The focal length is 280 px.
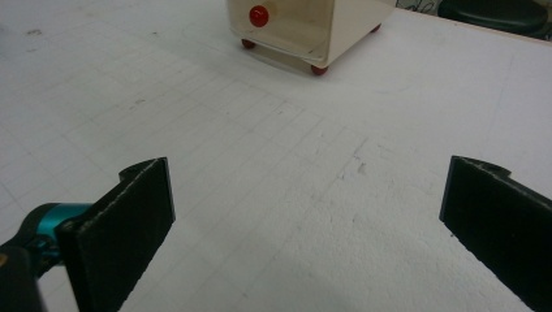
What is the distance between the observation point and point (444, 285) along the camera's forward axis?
143 millimetres

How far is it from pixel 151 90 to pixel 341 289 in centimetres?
23.3

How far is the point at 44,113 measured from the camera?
0.796ft

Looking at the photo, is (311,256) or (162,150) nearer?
(311,256)

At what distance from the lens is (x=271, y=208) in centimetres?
17.5

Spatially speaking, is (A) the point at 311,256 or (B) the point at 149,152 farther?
(B) the point at 149,152

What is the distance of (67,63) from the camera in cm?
30.3

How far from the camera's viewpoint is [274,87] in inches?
10.43

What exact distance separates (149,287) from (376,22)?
12.83 inches

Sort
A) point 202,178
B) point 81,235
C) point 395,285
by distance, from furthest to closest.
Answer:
point 202,178 → point 395,285 → point 81,235

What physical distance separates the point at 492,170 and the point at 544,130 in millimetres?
211

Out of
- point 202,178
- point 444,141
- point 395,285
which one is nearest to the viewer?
point 395,285

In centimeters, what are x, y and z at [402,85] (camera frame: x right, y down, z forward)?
(12.0, -6.7, 26.6)

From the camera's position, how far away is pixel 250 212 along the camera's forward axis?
0.568 ft

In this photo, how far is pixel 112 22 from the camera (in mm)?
376

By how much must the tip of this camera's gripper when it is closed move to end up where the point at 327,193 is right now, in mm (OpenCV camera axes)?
(25, 18, 70)

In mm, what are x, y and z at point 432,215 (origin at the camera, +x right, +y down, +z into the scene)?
(95, 36, 170)

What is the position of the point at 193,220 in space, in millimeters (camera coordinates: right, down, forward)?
(-49, 39, 170)

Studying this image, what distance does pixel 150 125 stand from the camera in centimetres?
23.0

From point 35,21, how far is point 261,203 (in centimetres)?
43.2

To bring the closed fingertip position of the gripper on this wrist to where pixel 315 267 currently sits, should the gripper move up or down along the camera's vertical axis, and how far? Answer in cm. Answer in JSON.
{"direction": "down", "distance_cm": 5.3}

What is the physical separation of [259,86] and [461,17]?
39.77 inches

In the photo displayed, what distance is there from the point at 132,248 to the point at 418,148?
20.0 cm

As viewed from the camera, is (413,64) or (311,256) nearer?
(311,256)

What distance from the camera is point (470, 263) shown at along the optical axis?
0.493 ft

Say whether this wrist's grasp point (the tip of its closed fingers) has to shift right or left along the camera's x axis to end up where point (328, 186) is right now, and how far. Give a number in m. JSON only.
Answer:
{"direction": "right", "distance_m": 0.026}

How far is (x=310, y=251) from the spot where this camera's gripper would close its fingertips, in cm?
6.4
